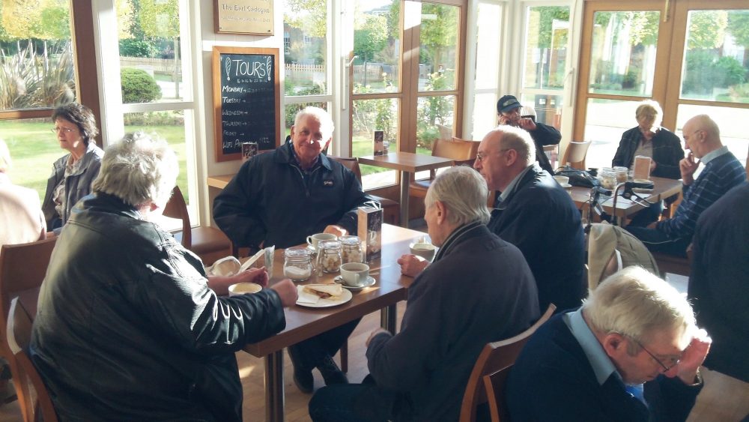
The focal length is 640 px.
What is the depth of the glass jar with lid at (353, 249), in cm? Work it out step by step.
Edge pixels: (352, 235), (352, 262)
Real size ≈ 10.0 cm
Apparent size = 262 - 235 = 27 px
Depth = focal length * real size / apparent size = 640 * 10.0 / 27 = 237.0 cm
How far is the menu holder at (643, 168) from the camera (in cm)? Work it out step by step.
Edge pixels: (642, 156), (642, 180)
Real size ≈ 16.3 cm
Apparent size = 180 - 156 = 24 px
Depth = focal length * real size / apparent size = 640 * 16.3 / 24 = 434.7 cm
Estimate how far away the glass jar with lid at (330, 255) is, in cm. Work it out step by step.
Edge pixels: (329, 241), (329, 273)
Real size ≈ 11.7 cm
Apparent size = 273 - 241 = 32 px
Depth = focal length * real size / apparent size = 640 * 11.7 / 32 = 234.0 cm
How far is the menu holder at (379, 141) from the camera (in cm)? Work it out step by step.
Edge pixels: (379, 130), (379, 155)
Real size ≈ 20.9 cm
Apparent size = 155 - 130 = 25 px
Depth = focal length * real size / apparent size = 640 * 20.9 / 25 = 535.0 cm
